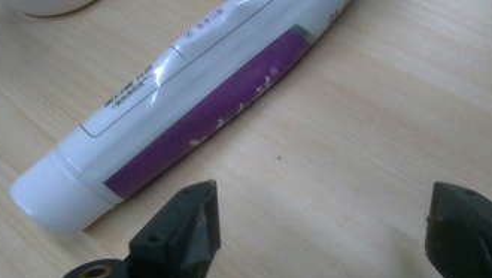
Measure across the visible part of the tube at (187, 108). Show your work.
Actual size ~ 3.5 cm
Endpoints: (151, 65), (209, 135)
Size in the image = sqrt((209 - 151)**2 + (135 - 65)**2) = 91 px
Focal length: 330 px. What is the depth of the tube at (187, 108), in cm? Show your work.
Distance from the camera = focal length * actual size / size in the image = 330 * 3.5 / 91 = 12.7 cm
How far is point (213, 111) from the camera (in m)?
0.136
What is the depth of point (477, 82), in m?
0.151
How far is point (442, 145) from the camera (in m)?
0.140
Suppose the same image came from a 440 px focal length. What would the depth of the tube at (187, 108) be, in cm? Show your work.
Distance from the camera = focal length * actual size / size in the image = 440 * 3.5 / 91 = 16.9 cm
